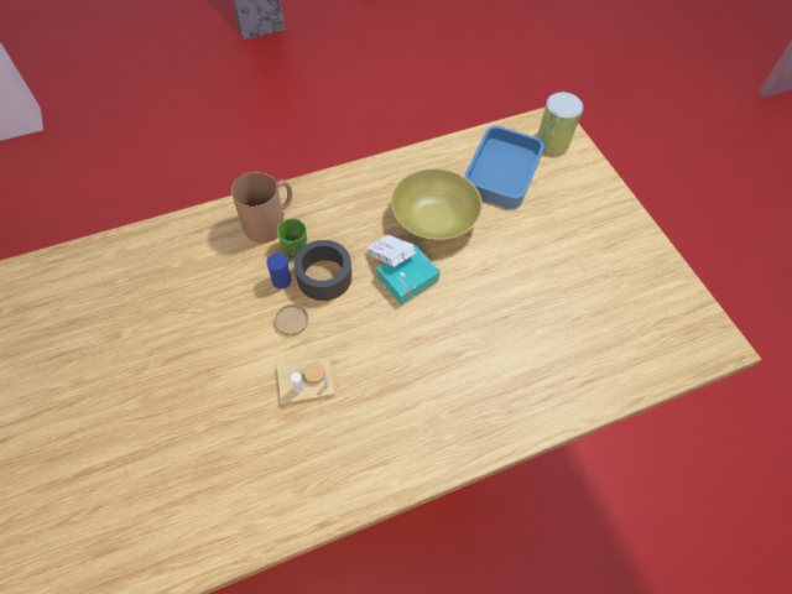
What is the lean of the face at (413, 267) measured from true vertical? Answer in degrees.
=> 90
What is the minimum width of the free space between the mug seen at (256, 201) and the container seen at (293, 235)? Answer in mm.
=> 15
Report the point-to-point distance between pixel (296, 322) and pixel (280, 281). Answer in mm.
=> 82
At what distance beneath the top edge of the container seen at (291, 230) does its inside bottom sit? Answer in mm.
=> 50
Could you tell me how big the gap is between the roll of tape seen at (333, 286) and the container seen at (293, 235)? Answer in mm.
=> 12
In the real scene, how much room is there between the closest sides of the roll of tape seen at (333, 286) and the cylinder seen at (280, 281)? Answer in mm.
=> 10
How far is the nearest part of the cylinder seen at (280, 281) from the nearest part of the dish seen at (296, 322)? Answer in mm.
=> 42
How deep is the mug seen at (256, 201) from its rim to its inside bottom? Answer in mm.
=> 108
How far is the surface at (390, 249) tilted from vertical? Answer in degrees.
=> 56
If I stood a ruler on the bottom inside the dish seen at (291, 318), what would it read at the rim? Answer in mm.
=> 7
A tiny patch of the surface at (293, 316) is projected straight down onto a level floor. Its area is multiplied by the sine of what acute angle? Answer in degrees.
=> 90
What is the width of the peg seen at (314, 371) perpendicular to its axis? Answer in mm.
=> 35
